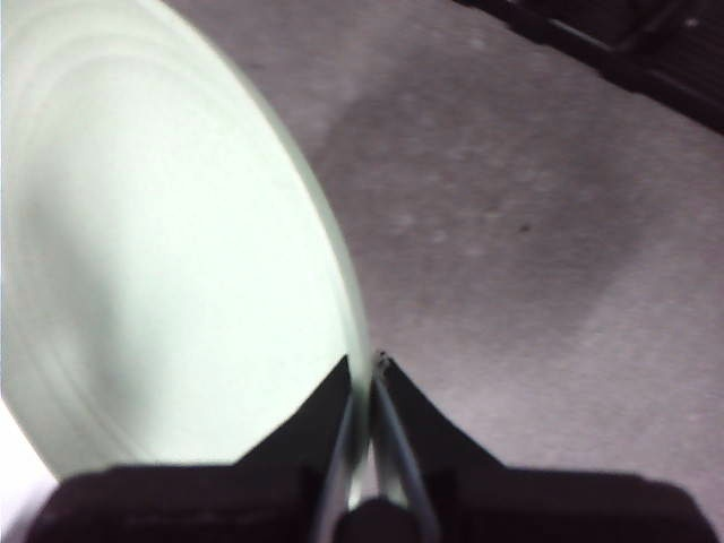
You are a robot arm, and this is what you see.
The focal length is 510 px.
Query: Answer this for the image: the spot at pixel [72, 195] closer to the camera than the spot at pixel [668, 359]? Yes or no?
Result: yes
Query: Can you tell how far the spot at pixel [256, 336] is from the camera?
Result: That's 16.5 cm.
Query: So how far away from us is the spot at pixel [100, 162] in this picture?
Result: Estimated at 17.5 cm.
